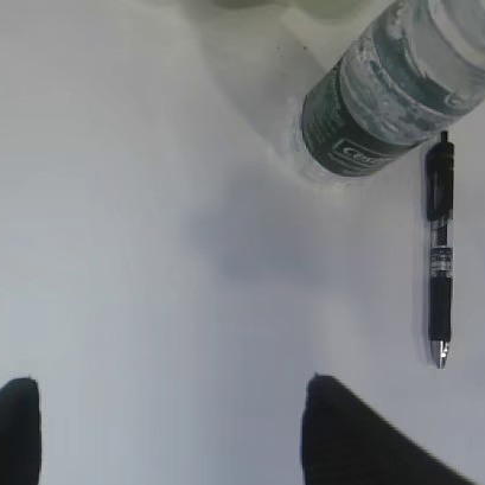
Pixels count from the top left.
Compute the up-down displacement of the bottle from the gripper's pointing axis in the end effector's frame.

up 6.6cm

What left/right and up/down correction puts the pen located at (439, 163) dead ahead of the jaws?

right 16.8cm, up 0.2cm

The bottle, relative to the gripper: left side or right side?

right

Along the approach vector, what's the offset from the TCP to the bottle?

approx. 14.9cm

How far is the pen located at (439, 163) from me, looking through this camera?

approx. 36.4cm

